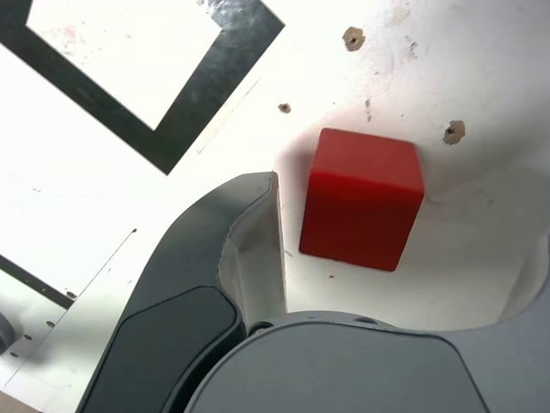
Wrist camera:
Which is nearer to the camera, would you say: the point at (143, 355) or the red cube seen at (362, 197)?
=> the point at (143, 355)
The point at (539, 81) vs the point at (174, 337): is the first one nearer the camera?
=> nope
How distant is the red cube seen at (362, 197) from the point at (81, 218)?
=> 18.6 centimeters
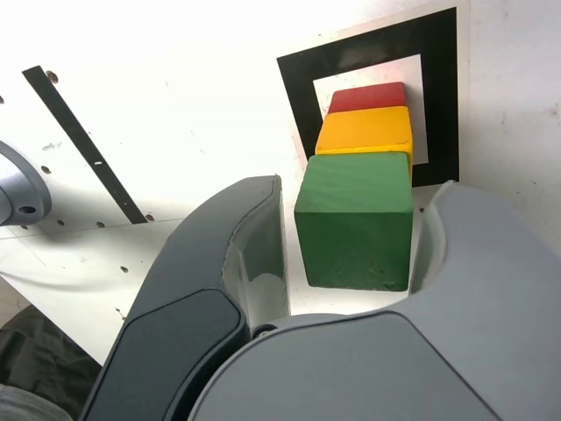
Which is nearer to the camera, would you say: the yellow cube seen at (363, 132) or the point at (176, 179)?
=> the yellow cube seen at (363, 132)
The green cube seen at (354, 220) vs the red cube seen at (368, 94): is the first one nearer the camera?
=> yep
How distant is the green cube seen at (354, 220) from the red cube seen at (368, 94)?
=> 11.0 centimeters
